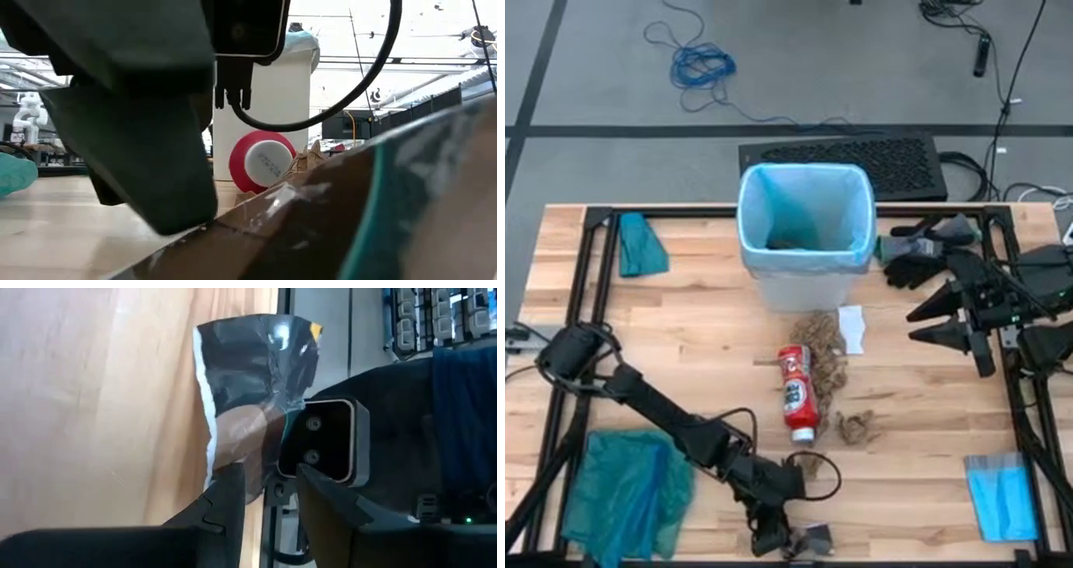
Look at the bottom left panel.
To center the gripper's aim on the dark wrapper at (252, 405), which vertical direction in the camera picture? Up
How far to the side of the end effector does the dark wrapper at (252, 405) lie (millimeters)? Left by 9mm
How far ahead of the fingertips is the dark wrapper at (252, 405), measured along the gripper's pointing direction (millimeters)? 25mm
